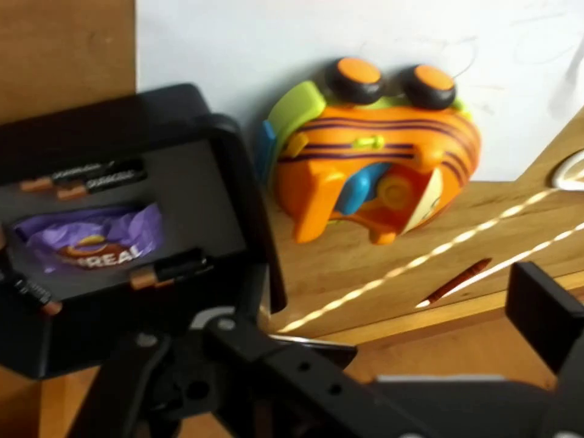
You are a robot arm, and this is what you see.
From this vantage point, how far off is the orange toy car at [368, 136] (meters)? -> 0.21 meters
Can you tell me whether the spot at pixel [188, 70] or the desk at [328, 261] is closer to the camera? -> the spot at pixel [188, 70]
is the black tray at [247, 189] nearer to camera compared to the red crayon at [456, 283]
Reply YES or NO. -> YES
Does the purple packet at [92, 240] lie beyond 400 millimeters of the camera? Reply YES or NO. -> NO
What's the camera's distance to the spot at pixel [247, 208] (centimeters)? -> 22 centimeters
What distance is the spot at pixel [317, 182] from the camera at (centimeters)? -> 20 centimeters
